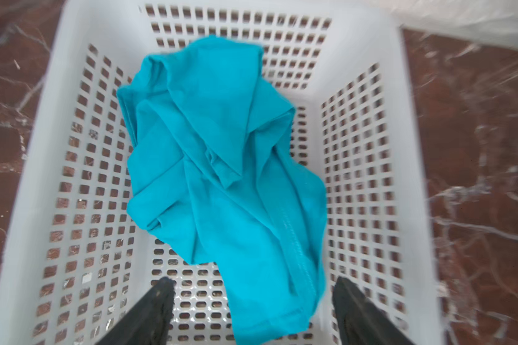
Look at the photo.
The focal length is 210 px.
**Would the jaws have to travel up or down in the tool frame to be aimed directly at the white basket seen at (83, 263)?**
Move down.

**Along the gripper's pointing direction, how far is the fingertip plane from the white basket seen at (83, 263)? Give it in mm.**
Approx. 57 millimeters.

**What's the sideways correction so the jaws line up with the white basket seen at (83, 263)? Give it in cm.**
13.3 centimeters to the left or so.

